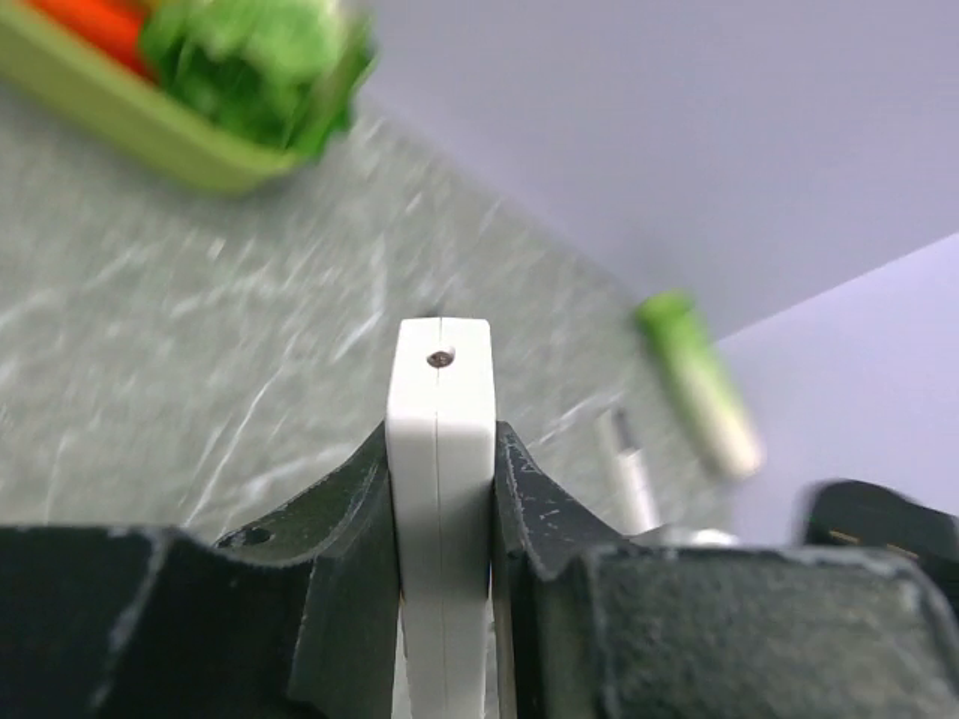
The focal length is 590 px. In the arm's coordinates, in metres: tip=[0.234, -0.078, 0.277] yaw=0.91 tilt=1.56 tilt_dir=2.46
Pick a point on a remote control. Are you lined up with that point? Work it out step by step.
Remote control: at (438, 382)
Where the gripper would land if it went straight down: (107, 621)
Error right in the picture ≈ -0.030 m (measured in the arm's xy plane; from this camera angle, the point appears right of the landing spot)
Error up in the picture ≈ -0.014 m (measured in the arm's xy plane; from this camera angle, the point appears above the landing spot)
Picture right, in the arm's axes = (cos(yaw), sin(yaw)) = (cos(0.91), sin(0.91)) = (0.614, 0.790)
Picture up, in the arm's axes = (-sin(yaw), cos(yaw)) = (-0.790, 0.614)
Move = error right · picture right + error up · picture up = -0.030 · (0.614, 0.790) + (-0.014) · (-0.790, 0.614) = (-0.007, -0.032) m
Goal = tip + move = (0.234, -0.078) + (-0.007, -0.032) = (0.227, -0.110) m
Length of the move = √((-0.007)² + (-0.032)²) = 0.033 m
Lined up (within 0.02 m)? 0.033 ≥ 0.02, so no
